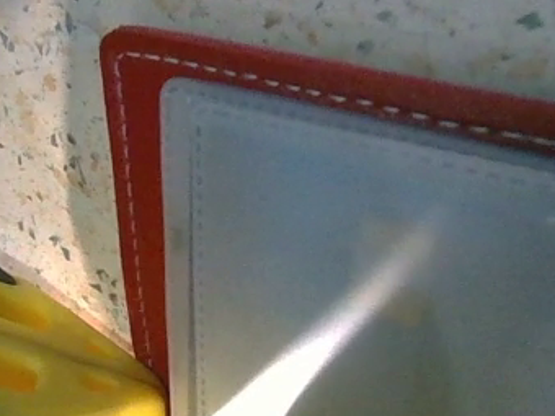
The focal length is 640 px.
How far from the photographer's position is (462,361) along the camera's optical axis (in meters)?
0.068

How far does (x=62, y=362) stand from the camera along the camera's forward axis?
9.4 centimetres

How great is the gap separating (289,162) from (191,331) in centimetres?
3.2

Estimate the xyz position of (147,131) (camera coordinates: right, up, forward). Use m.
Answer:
(-0.017, 0.010, 0.086)

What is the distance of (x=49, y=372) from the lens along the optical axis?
0.295 feet

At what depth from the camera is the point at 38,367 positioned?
9.0 cm

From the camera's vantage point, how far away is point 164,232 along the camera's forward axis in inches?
3.47

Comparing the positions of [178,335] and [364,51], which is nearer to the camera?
[364,51]

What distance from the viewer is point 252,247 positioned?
79 mm

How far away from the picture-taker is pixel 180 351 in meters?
0.093

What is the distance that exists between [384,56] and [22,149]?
0.072 metres

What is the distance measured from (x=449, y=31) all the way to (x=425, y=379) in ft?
0.121

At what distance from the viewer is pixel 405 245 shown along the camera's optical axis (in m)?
0.068

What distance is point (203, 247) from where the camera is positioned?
0.277 ft

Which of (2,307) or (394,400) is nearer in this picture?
(394,400)

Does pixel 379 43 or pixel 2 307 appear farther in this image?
pixel 2 307

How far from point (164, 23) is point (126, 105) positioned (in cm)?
1.2

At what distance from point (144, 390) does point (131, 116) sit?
0.043m

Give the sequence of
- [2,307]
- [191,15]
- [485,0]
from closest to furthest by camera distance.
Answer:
[485,0] → [191,15] → [2,307]

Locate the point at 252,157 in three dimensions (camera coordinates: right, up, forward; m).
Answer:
(-0.003, 0.006, 0.076)

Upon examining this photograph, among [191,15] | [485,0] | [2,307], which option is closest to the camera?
[485,0]

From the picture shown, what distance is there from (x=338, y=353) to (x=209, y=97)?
0.034m

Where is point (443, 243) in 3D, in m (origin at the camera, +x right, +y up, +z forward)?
(0.017, -0.004, 0.065)
